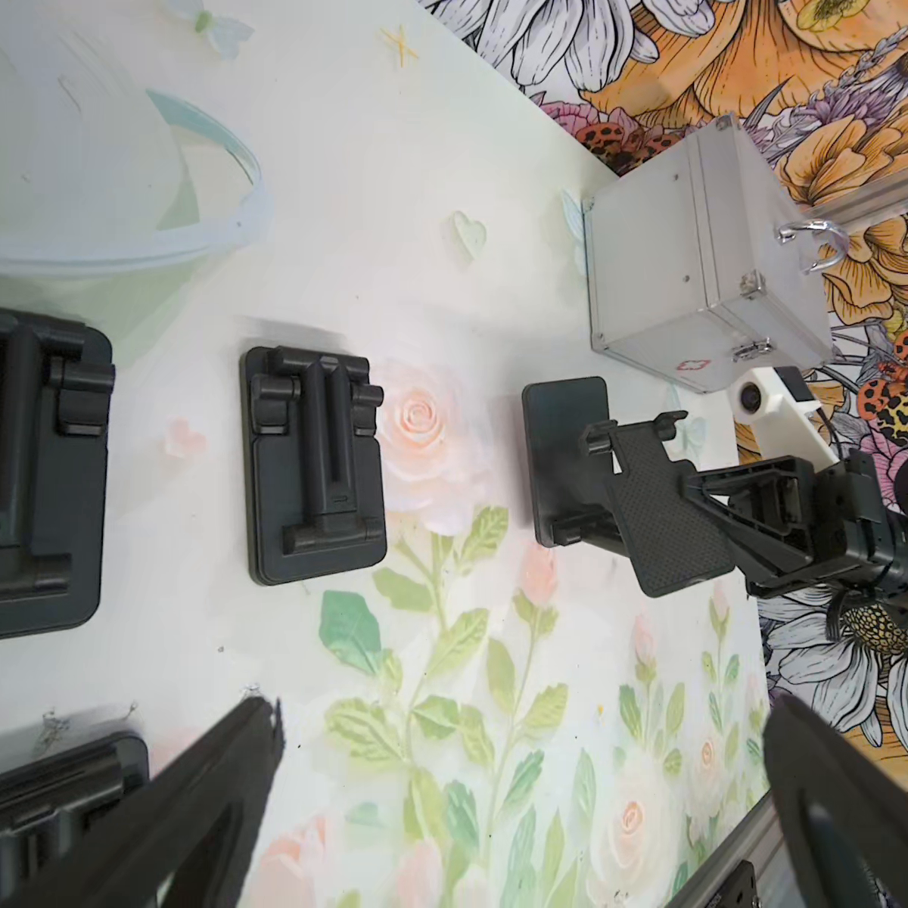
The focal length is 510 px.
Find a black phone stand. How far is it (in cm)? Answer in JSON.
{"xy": [312, 399], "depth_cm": 26.5}
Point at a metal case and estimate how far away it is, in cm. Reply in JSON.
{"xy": [705, 291], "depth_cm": 43.1}
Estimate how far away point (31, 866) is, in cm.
17.1
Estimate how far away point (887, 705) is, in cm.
66.8
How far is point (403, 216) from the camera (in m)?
0.360
